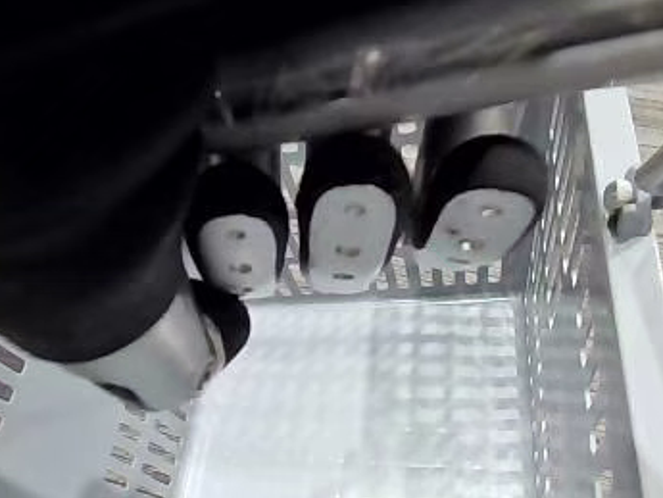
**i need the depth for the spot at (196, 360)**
9.7 centimeters

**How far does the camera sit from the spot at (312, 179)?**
8.9 centimeters

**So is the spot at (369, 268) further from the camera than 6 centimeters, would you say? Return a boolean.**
True

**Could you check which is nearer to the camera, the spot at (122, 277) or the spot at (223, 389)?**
The spot at (122, 277)

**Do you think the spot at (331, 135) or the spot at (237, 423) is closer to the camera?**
The spot at (331, 135)

